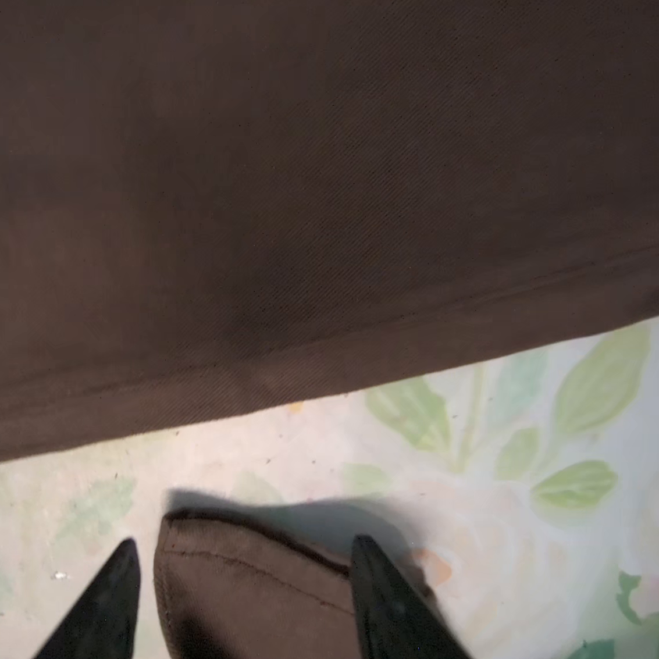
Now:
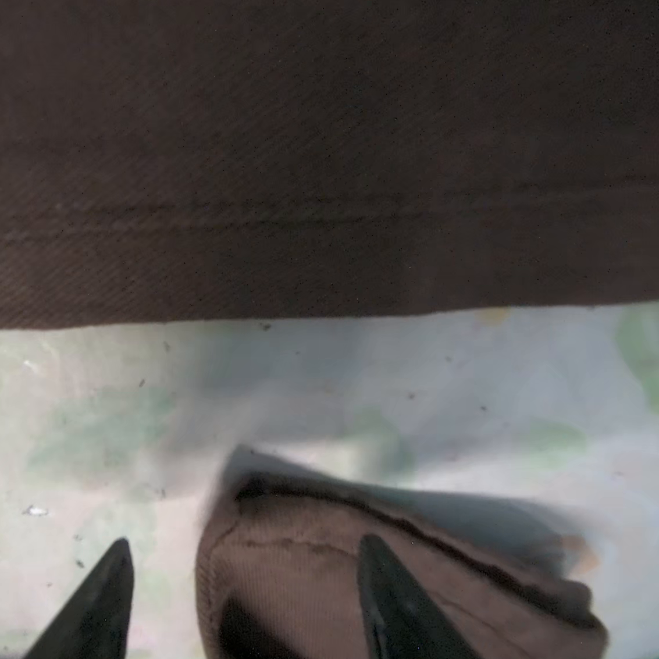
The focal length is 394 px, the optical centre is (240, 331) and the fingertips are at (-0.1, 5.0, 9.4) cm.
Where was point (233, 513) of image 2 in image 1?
[172, 534]
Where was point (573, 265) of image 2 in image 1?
[321, 376]
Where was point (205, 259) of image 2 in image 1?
[137, 404]
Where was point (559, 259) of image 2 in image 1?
[312, 374]
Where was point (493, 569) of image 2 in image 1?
[343, 567]
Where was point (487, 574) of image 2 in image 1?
[341, 572]
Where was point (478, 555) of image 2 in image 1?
[331, 557]
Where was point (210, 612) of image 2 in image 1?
[166, 613]
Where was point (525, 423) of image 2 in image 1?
[343, 467]
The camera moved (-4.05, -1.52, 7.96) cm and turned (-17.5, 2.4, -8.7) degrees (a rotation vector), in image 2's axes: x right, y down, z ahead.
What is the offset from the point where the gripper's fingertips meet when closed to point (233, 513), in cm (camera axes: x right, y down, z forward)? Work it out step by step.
In image 1: (172, 534)
Lens distortion: small, but non-square pixels can throw off triangulation
Depth by eye ~ 10.5 cm
Right of the camera ~ -0.2 cm
Down from the camera ~ 4.5 cm
Offset = (right, down, depth) - fingertips = (-0.2, 4.5, 10.5) - (-0.1, 5.0, 9.4) = (-0.1, -0.5, 1.1) cm
Between the fingers? maybe
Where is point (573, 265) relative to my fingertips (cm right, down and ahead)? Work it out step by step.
In image 1: (321, 376)
Lens distortion: small
With the camera's turn undone = (321, 376) rotated by (17.5, -2.4, 8.7) degrees = (306, 266)
Disparity in x = 306 - 573 = -267 px
Pixels from centre = 306 - 240 = 66 px
Depth = (focal length * move right - pixels from centre * move ahead) / disparity = (394 * (-4.05) - 66 * 7.96) / (-267) = (-1595.7 - 525.36) / (-267) = -2121.06 / (-267) = 7.9 cm
Right of the camera = (x - centre x) * depth / focal length = (573 - 240) * 7.9 / 394 = 6.7 cm
Down from the camera = (y - centre y) * depth / focal length = (265 - 331) * 7.9 / 394 = -1.3 cm
Offset = (right, down, depth) - fingertips = (6.7, -1.3, 7.9) - (-0.1, 5.0, 9.4) = (6.8, -6.3, -1.5) cm
Between the fingers? no
